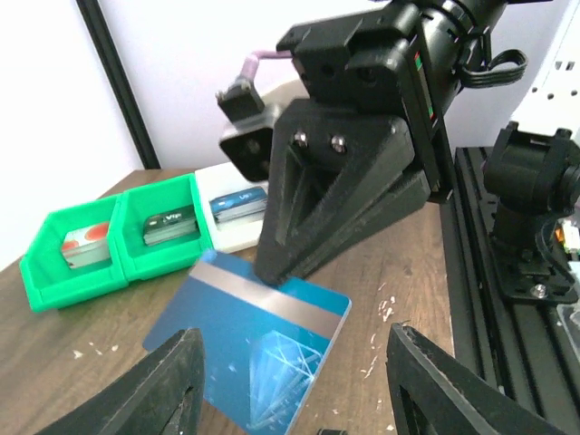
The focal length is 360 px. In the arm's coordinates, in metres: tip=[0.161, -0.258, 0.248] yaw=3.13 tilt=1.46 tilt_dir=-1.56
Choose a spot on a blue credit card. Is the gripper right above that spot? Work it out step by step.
Blue credit card: pixel (268, 335)
Going straight down, the gripper lands at: (309, 405)
Offset right in the image: about -0.013 m
Offset up in the image: about 0.025 m
Image right, in the arm's axes = (cos(yaw), sin(yaw)) = (cos(3.13), sin(3.13)) = (-1.000, 0.012)
Image up, in the arm's axes = (-sin(yaw), cos(yaw)) = (-0.012, -1.000)
Move = offset right * image right + offset up * image up = -0.013 * (-1.000, 0.012) + 0.025 * (-0.012, -1.000) = (0.013, -0.025) m
Target = tip + move = (0.161, -0.258) + (0.013, -0.025) = (0.174, -0.283) m
Distance to move = sqrt(0.013^2 + (-0.025)^2) = 0.028 m
Lined up (within 0.02 m)? 0.028 >= 0.02, so no
